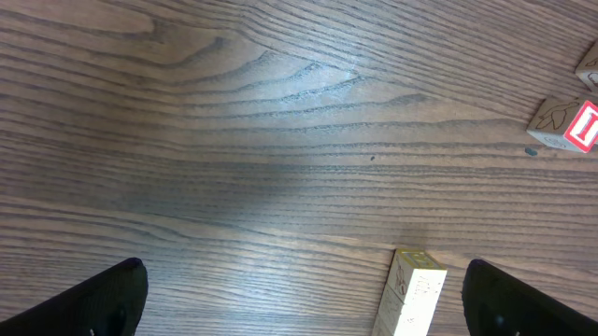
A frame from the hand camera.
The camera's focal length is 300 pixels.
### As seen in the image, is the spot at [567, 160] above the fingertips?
yes

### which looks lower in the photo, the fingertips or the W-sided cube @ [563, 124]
the fingertips

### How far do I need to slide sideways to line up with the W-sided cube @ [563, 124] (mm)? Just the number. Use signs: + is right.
+193

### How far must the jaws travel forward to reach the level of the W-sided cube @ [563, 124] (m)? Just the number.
0.142

